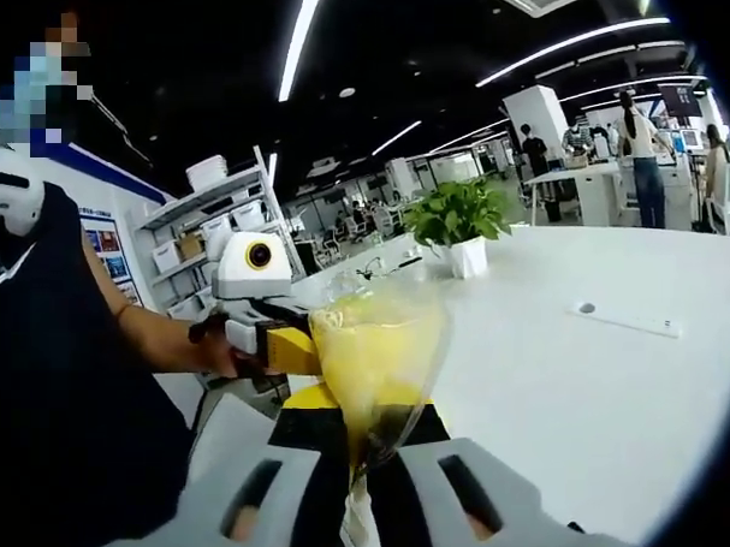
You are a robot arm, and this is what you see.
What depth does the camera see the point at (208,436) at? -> 24.1 cm
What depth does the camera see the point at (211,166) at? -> 207.3 cm
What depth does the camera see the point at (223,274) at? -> 20.5 cm
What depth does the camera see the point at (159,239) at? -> 226.8 cm
